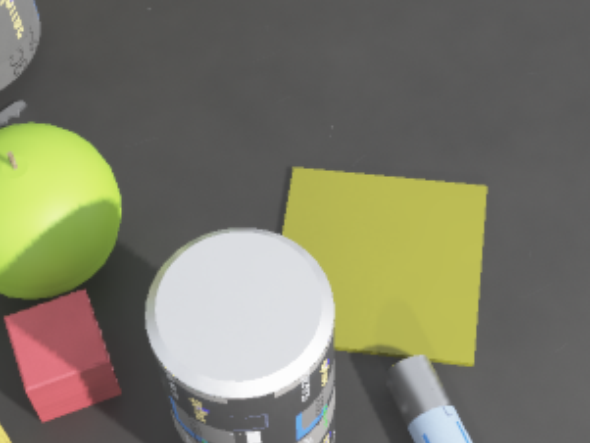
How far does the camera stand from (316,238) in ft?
1.92

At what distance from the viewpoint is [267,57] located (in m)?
0.64

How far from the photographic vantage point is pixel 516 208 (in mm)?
592

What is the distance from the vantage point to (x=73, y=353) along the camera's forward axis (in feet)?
1.71

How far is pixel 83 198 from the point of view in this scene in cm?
53.0

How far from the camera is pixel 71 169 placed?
1.741 feet

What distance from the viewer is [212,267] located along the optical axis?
1.452ft

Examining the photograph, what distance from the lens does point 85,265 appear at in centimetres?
54.0

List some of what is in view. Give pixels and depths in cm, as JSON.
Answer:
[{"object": "can", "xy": [247, 361], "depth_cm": 42.4}, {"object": "battery", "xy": [443, 442], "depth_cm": 51.4}]
